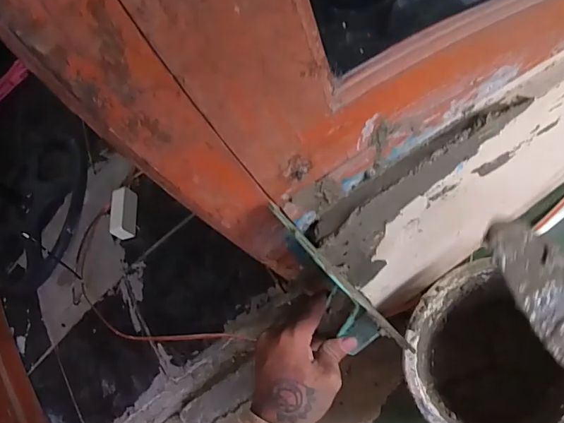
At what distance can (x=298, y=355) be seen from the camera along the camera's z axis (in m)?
0.342

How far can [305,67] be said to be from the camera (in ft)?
0.683

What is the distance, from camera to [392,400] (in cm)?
67.2

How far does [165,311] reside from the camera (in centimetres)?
88.3

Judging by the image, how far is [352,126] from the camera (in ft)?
0.884

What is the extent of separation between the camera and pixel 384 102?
268 mm

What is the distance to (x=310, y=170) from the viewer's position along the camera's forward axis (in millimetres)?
285

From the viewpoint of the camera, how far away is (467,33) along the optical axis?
0.243m

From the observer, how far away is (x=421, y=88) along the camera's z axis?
274 mm
